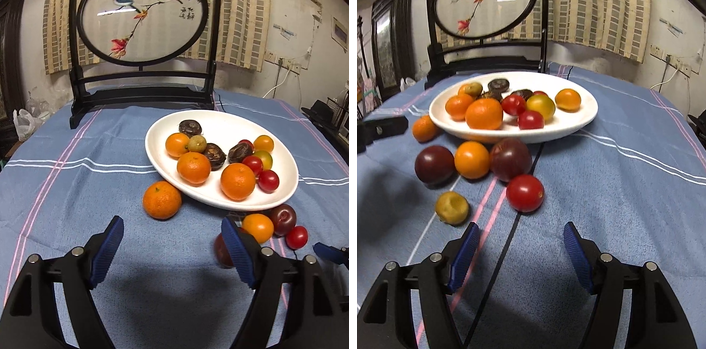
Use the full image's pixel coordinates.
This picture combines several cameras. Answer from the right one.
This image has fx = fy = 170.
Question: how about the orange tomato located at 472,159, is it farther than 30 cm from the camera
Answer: no

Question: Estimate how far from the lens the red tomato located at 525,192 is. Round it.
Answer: about 12 cm

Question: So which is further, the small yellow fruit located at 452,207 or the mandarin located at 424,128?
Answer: the mandarin

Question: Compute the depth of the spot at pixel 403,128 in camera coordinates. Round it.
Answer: about 11 cm

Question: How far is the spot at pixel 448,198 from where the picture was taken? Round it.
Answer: about 12 cm

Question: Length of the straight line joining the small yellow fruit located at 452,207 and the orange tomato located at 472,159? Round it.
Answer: about 5 cm

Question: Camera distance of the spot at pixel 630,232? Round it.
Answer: about 12 cm

